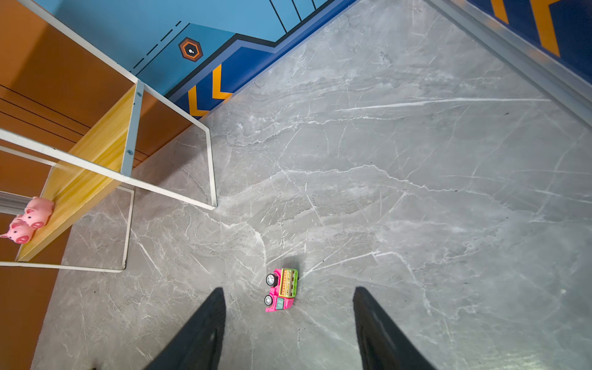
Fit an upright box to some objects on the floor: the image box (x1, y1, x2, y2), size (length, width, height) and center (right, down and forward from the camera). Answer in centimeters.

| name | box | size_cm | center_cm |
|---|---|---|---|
| pink toy truck | [264, 269, 298, 312] | [4.6, 3.4, 3.0] | [-1.5, 12.3, 26.7] |

